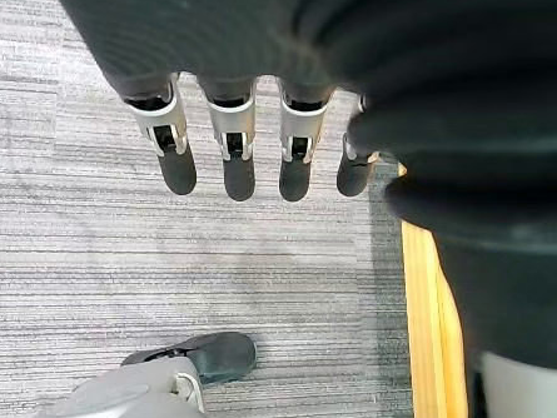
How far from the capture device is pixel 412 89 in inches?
2.24

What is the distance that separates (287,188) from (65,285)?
459mm

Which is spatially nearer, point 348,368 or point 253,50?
point 253,50

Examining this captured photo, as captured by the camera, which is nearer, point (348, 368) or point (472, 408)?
point (472, 408)

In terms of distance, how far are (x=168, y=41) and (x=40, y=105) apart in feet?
2.02

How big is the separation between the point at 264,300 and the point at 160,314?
0.15m

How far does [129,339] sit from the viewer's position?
0.51m

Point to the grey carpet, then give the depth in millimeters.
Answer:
(16, 257), 518 millimeters

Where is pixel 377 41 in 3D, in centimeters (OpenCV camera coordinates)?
(1.4, -2.3, 5.7)

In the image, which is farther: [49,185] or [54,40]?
[54,40]

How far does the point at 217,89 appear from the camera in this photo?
0.14m

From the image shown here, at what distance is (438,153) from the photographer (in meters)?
0.06

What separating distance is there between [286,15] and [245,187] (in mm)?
144

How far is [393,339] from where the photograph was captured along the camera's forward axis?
588 millimetres

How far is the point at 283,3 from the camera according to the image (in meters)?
0.07

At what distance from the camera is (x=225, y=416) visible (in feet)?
1.67

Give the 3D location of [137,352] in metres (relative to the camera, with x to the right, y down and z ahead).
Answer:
(-0.199, 0.202, 0.511)

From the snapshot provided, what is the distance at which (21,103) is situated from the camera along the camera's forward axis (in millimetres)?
583
